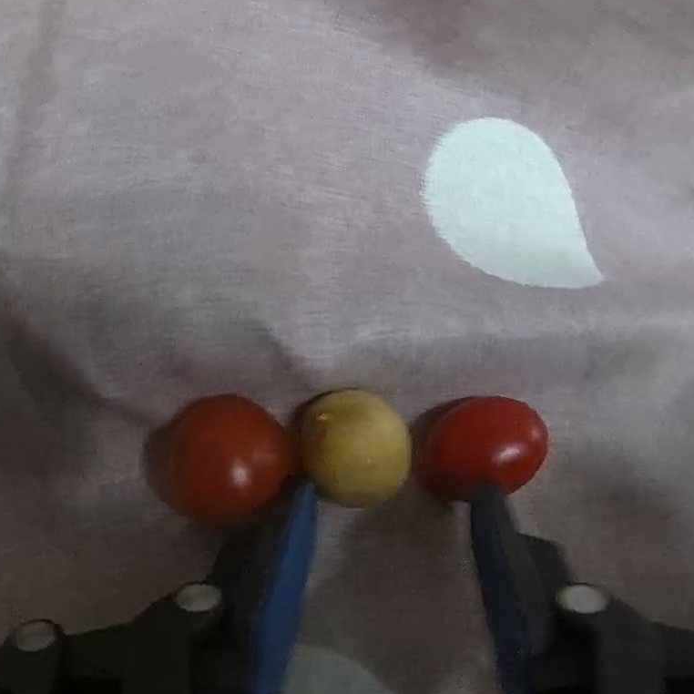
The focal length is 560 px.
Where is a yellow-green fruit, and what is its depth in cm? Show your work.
Pixel: (353, 437)
Edges: (349, 390), (362, 506)
Size in pixels = √((362 − 349)² + (506 − 390)²) = 117 px
Physical size ≈ 2.5 cm
Distance from the camera = focal length × physical size ÷ size in pixels = 560 × 2.5 ÷ 117 = 12.0 cm
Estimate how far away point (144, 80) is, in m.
0.104
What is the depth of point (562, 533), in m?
0.139
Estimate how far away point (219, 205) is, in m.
0.114
